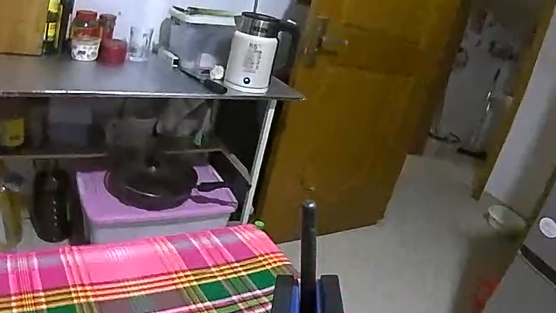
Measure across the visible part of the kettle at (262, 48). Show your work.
Real size ≈ 24.4 cm
Edge pixels: (254, 93), (269, 16)
Size in the image = √((269 − 254)² + (93 − 16)²) = 78 px
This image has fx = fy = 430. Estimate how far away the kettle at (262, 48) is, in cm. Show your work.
Depth = focal length × real size ÷ size in the image = 430 × 24.4 ÷ 78 = 134.5 cm
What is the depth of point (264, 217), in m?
1.744
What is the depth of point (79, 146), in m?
1.358
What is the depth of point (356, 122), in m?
1.801
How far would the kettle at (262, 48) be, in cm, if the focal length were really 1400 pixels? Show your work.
Depth = focal length × real size ÷ size in the image = 1400 × 24.4 ÷ 78 = 437.9 cm
